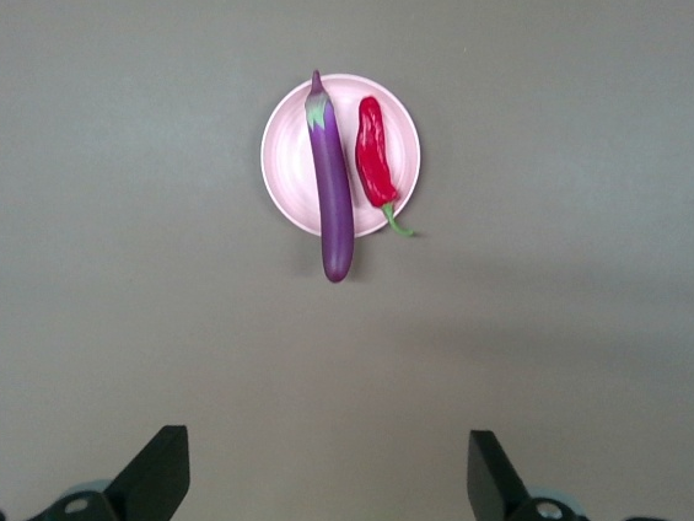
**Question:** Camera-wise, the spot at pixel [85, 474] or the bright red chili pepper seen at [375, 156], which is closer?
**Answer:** the bright red chili pepper seen at [375, 156]

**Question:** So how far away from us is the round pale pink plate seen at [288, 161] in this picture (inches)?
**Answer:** 24 inches

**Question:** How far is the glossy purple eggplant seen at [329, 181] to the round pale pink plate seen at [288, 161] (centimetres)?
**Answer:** 8 centimetres

